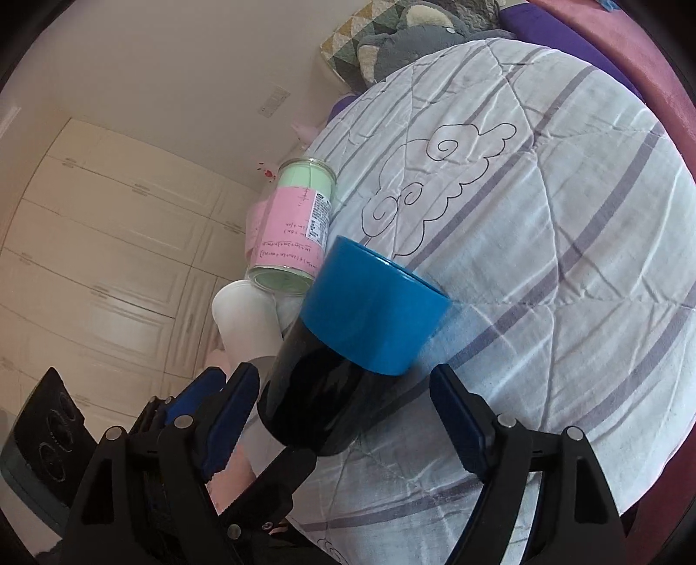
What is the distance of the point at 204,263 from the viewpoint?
1.76m

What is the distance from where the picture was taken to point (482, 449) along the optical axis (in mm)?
63

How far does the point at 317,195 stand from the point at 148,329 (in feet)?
6.01

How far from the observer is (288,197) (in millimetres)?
230

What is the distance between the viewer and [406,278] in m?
0.10

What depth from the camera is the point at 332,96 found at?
104.6 centimetres

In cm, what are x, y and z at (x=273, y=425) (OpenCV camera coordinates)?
(-3.6, 6.7, 12.6)

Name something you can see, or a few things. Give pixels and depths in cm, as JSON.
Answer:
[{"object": "cup", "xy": [348, 347], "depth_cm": 11.1}]

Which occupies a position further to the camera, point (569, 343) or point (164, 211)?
point (164, 211)

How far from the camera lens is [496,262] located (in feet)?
0.37

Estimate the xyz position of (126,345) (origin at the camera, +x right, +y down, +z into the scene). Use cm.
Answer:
(-147.5, 32.3, 136.7)

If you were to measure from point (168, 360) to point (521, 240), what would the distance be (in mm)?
2008

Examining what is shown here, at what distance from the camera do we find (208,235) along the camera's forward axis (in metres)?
1.79

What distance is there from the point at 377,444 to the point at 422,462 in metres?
0.03

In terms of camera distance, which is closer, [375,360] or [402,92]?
[375,360]

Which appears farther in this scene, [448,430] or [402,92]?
[402,92]

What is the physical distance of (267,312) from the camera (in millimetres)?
251

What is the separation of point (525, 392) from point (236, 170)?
2.15 m
